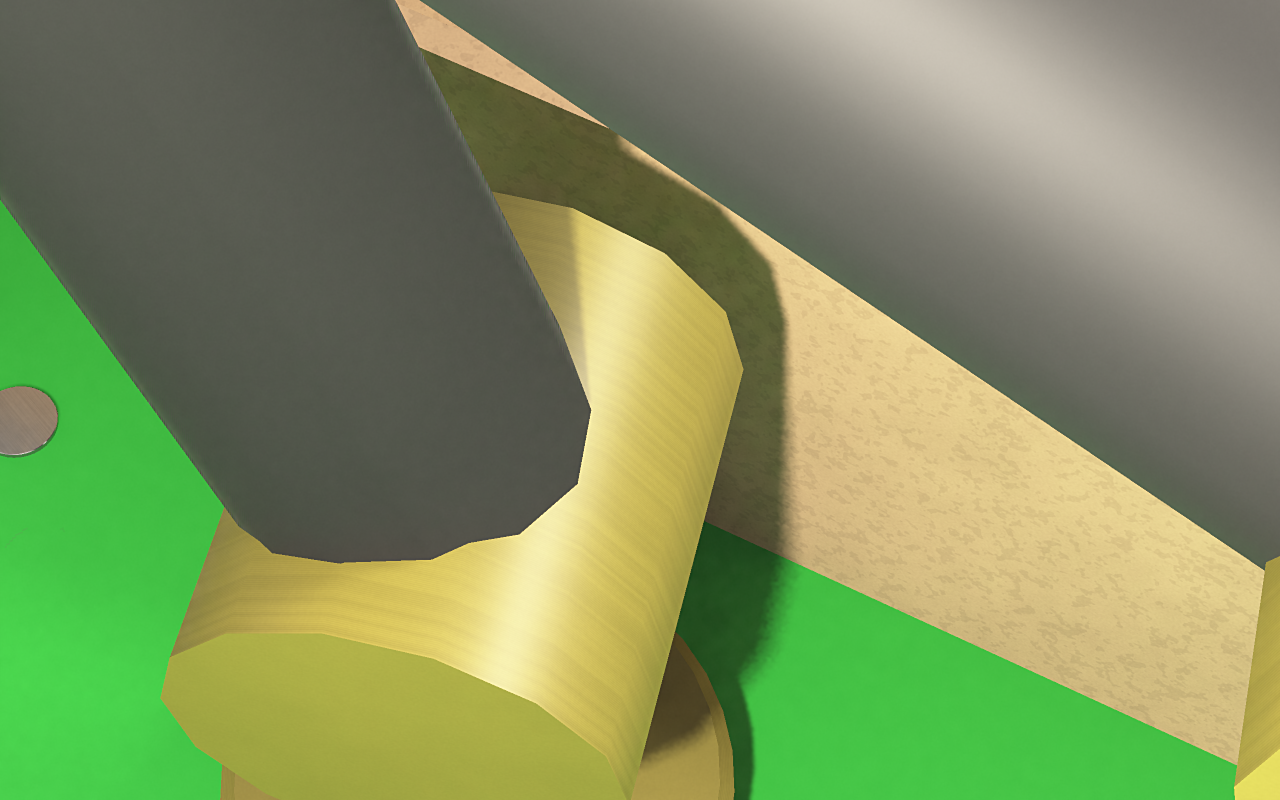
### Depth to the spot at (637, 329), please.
approximately 612 mm

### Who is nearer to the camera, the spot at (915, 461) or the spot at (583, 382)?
the spot at (583, 382)

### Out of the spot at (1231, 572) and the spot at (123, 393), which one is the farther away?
the spot at (123, 393)

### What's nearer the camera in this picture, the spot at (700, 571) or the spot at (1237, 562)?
the spot at (1237, 562)

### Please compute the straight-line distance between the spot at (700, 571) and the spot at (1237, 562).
approximately 172 mm

